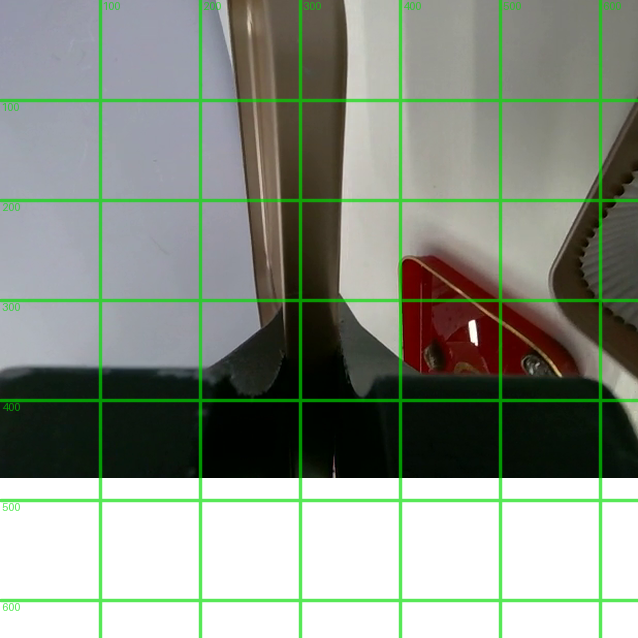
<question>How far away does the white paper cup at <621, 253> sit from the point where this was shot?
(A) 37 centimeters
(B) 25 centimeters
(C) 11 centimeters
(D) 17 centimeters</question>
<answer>D</answer>
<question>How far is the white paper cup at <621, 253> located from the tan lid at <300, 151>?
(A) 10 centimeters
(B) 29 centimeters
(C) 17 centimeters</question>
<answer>C</answer>
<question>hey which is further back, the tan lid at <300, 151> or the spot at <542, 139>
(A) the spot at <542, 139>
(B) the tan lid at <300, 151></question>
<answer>A</answer>
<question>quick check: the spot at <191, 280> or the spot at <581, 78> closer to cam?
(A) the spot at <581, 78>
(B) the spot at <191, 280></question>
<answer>A</answer>
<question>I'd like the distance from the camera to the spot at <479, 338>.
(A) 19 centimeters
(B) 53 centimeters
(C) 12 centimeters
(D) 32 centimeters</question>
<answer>D</answer>
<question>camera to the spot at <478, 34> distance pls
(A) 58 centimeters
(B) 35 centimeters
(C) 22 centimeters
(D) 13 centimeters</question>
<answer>C</answer>
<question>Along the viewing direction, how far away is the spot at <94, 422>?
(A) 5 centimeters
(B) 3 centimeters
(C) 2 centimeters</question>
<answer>B</answer>
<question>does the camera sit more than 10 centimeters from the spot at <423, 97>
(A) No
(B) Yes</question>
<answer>B</answer>
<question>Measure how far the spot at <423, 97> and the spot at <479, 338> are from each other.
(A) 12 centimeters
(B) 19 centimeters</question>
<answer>B</answer>
